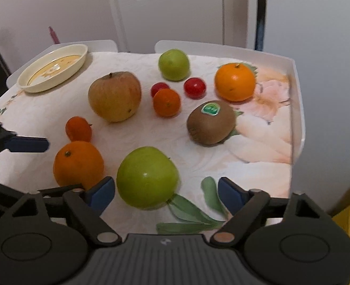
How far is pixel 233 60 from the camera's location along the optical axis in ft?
1.072

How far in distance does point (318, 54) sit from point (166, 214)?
16.30 inches

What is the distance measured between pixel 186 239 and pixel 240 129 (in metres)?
0.202

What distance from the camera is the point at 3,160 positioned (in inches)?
9.37

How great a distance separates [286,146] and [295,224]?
0.575 feet

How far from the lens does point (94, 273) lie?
0.040 metres

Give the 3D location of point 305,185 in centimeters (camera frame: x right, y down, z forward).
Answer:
(49.4, 16.6, 62.1)

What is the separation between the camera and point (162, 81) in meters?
0.326

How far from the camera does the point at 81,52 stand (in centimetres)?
42.6

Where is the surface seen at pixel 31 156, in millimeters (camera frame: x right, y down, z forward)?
(-213, 23, 239)

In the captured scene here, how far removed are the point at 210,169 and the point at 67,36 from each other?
1200 mm

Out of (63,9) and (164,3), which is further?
(164,3)

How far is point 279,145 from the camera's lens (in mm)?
212

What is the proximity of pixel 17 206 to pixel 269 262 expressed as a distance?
99mm

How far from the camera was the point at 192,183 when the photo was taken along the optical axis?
19.7cm

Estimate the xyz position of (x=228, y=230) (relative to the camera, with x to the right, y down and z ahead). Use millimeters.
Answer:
(19, 31, 63)

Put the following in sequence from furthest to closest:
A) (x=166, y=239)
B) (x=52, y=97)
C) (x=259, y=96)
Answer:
(x=52, y=97), (x=259, y=96), (x=166, y=239)

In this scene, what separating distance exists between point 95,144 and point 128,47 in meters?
1.426

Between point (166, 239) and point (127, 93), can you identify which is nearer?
point (166, 239)

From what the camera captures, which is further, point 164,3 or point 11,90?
point 164,3

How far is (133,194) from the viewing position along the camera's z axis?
0.156 metres

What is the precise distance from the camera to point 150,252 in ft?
0.171

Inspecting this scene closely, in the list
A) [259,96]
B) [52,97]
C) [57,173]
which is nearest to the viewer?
[57,173]
